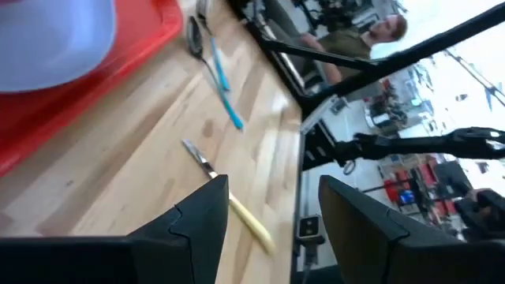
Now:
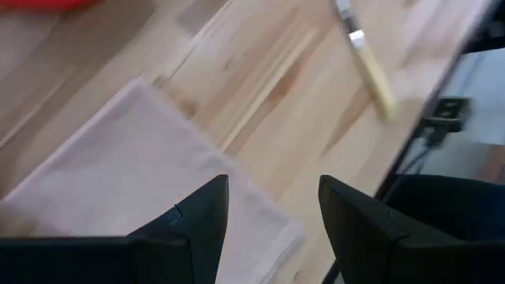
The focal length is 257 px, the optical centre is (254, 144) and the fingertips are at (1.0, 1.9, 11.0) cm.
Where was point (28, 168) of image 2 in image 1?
out of view
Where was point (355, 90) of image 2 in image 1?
[239, 232]
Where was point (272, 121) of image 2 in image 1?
out of view
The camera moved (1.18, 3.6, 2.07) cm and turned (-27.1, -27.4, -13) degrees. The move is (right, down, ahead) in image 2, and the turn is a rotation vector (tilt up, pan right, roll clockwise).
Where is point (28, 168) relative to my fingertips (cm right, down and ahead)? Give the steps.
Match in image 1: out of view, so can't triangulate
Estimated depth ≈ 17.4 cm
Right of the camera ≈ -15.6 cm
Down from the camera ≈ 1.6 cm
From the fingertips = (right, down, depth) - fingertips = (-15.6, 1.6, 17.4) - (1.0, 1.9, 11.0) = (-16.6, -0.3, 6.4) cm
Would the fingertips close on that exact spot? no
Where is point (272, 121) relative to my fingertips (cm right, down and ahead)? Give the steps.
Match in image 1: out of view, so can't triangulate
Estimated depth ≈ 26.6 cm
Right of the camera = (x - centre x) × depth / focal length = (272 - 254) × 26.6 / 257 = 1.9 cm
Down from the camera = (y - centre y) × depth / focal length = (121 - 144) × 26.6 / 257 = -2.4 cm
From the fingertips = (right, down, depth) - fingertips = (1.9, -2.4, 26.6) - (1.0, 1.9, 11.0) = (0.9, -4.3, 15.6) cm
Would the fingertips close on that exact spot? no
